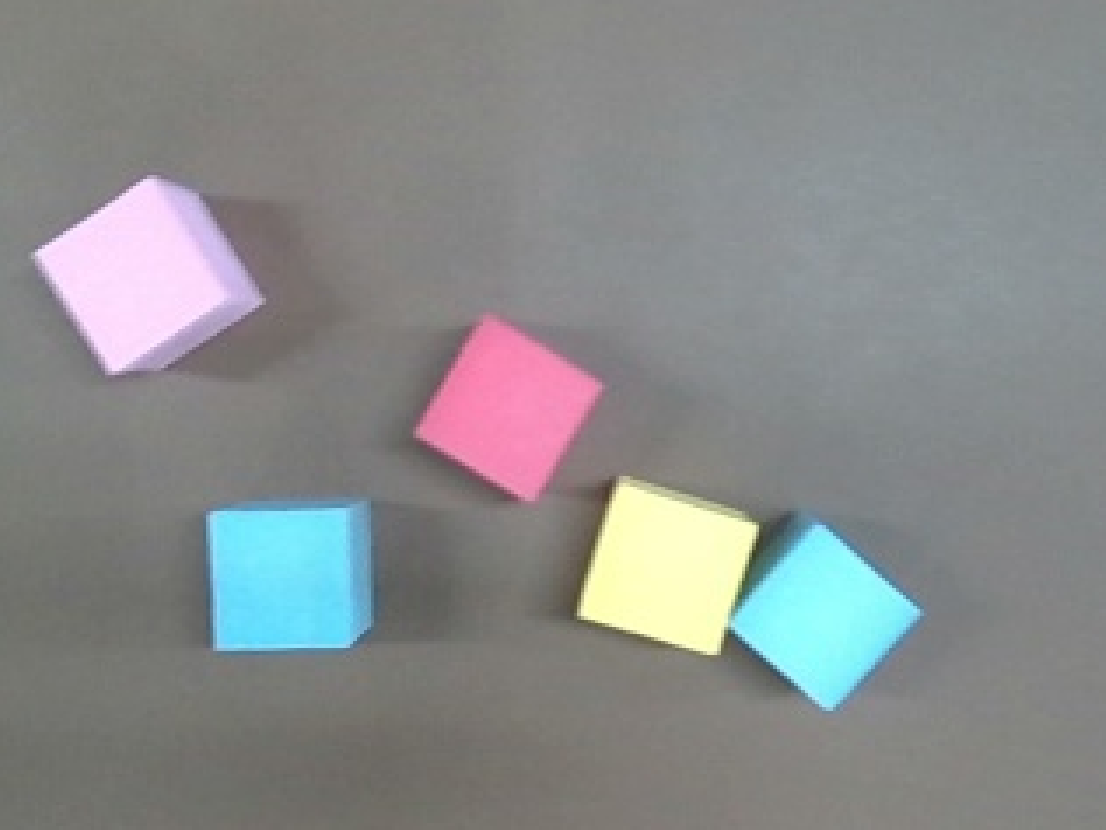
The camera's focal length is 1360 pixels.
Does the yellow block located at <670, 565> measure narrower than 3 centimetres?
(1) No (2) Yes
(1) No
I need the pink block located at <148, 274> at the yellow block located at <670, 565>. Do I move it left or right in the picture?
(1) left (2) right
(2) right
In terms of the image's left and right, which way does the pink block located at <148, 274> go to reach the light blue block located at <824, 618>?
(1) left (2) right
(2) right
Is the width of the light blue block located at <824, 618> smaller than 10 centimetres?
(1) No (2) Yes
(2) Yes
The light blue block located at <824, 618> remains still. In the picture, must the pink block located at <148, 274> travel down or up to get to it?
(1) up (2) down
(2) down
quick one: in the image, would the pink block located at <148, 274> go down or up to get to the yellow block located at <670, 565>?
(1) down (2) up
(1) down
